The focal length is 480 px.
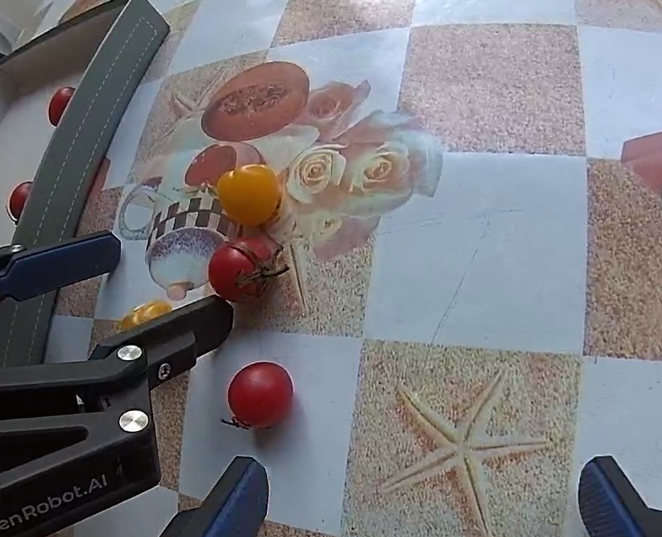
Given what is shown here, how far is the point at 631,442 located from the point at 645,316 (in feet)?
0.12

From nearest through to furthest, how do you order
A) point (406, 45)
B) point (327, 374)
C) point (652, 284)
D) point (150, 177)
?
point (652, 284)
point (327, 374)
point (406, 45)
point (150, 177)

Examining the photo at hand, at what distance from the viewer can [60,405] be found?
4.11 inches

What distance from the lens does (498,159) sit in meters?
0.14

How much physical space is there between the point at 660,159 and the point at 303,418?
5.62 inches

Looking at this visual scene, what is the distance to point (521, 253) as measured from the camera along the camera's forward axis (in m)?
0.13

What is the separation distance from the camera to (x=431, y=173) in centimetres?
15.2

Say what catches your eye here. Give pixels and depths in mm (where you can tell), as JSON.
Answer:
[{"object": "small red tomato", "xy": [261, 393], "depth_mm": 136}, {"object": "yellow tomato", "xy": [145, 314]}]

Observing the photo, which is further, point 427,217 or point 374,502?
point 427,217

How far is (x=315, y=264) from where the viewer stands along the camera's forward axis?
0.16 meters

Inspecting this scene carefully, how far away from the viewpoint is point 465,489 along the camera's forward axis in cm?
11.9

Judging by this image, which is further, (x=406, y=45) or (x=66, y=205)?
(x=66, y=205)

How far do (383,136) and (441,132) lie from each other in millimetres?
21

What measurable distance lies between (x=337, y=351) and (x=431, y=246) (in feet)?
0.14

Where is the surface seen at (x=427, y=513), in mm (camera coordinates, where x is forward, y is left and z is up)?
(121, -26, -70)

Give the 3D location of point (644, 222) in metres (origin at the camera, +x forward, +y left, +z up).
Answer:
(0.120, -0.093, 0.017)

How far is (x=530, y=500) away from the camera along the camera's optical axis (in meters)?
0.11

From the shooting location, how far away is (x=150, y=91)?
0.23 meters
